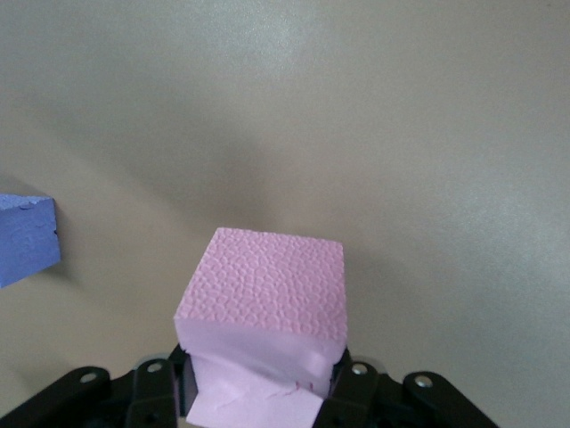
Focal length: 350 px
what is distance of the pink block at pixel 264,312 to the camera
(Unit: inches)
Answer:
4.7 in or so.
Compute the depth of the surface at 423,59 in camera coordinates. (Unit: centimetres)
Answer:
About 23.1 cm from the camera.
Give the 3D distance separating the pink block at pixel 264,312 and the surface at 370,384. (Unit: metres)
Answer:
About 0.041 m.
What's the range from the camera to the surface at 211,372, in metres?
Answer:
About 0.126 m.
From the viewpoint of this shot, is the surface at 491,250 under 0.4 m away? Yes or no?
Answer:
Yes.
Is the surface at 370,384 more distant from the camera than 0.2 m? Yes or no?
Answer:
No.
